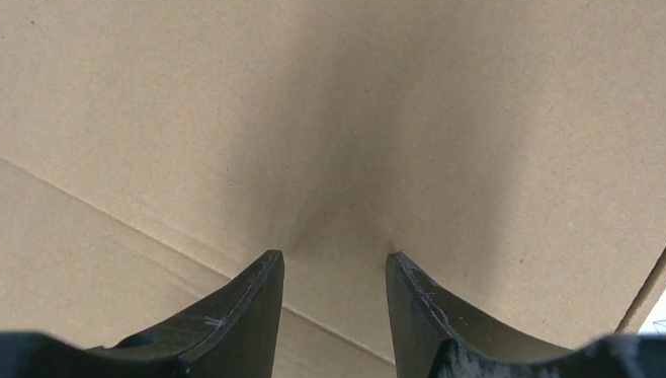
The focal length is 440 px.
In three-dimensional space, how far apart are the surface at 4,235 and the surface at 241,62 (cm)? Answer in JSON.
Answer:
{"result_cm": 11.3}
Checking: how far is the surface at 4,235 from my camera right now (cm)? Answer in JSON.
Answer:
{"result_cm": 16.5}
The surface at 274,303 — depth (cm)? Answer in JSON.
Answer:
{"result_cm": 12.7}
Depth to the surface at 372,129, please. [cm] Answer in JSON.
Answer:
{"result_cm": 14.6}
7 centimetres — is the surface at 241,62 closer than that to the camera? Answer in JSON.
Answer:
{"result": false}
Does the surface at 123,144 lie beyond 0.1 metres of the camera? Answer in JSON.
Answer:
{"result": true}
